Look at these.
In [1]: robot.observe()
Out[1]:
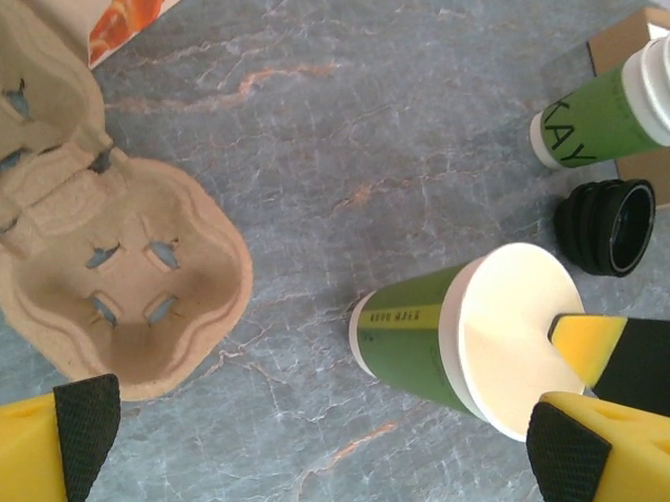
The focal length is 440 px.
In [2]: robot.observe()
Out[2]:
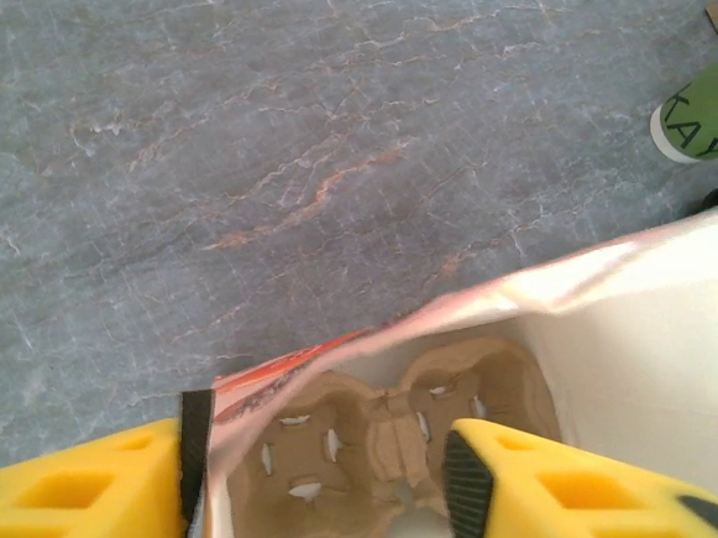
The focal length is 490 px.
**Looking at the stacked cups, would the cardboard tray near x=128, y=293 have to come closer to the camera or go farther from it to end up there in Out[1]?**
farther

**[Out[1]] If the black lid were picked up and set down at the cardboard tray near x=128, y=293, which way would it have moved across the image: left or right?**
left

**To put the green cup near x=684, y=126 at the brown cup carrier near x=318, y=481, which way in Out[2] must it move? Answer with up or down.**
down

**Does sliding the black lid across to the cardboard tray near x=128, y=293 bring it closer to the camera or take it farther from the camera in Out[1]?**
closer

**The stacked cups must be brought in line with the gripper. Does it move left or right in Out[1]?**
left

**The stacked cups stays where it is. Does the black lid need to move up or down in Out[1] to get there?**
up

